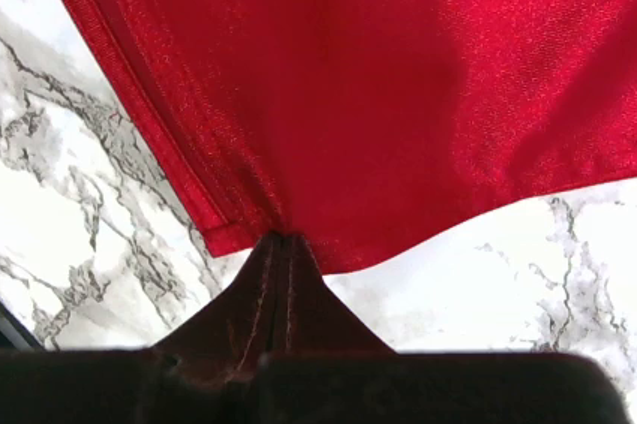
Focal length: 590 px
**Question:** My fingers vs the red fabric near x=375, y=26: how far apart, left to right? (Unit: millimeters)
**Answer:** right: 23

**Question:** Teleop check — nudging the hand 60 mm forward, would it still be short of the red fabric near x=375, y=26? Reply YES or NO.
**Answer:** NO.

